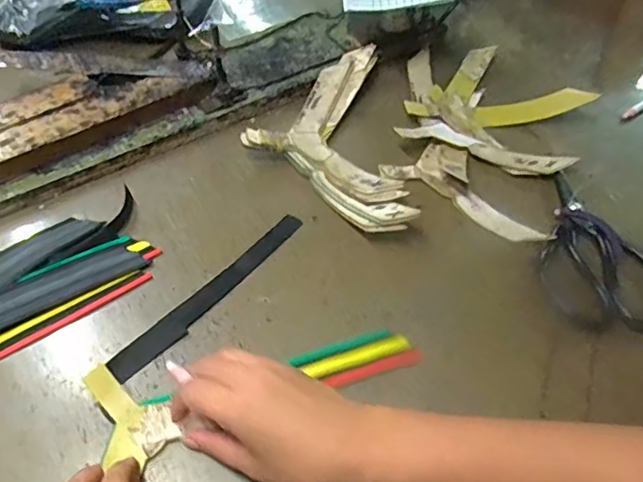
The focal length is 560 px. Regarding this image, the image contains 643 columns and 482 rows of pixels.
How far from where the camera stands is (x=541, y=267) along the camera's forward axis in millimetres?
478

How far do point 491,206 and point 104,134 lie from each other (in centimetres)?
36.2

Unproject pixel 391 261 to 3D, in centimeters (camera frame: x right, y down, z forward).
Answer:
(5.9, 1.7, 48.1)

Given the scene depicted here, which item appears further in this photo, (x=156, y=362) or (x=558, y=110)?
(x=558, y=110)

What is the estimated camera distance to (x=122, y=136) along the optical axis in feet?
1.720

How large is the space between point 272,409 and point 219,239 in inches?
7.73

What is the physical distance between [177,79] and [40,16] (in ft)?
0.678

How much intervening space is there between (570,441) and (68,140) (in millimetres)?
454

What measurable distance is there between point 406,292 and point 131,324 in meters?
0.219

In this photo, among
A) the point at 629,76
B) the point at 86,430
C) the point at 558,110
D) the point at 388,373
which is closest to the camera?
the point at 86,430

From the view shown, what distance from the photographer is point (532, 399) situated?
0.410 m

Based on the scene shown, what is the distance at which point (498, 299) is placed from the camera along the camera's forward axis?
1.503 ft

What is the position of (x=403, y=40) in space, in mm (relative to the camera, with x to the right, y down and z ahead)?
(92, -226, 645)

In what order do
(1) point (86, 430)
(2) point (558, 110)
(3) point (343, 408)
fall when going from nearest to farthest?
(3) point (343, 408) < (1) point (86, 430) < (2) point (558, 110)

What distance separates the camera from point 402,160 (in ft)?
1.826

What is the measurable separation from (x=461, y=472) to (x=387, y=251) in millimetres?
211

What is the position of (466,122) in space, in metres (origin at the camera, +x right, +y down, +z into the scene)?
(0.148, -0.122, 0.592)

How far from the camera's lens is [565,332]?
17.32 inches

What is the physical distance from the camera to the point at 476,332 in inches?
17.30

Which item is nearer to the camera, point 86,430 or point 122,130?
point 86,430

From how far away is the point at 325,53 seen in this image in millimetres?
626

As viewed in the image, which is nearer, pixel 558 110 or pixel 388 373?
pixel 388 373

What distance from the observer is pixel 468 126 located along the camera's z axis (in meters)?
0.588
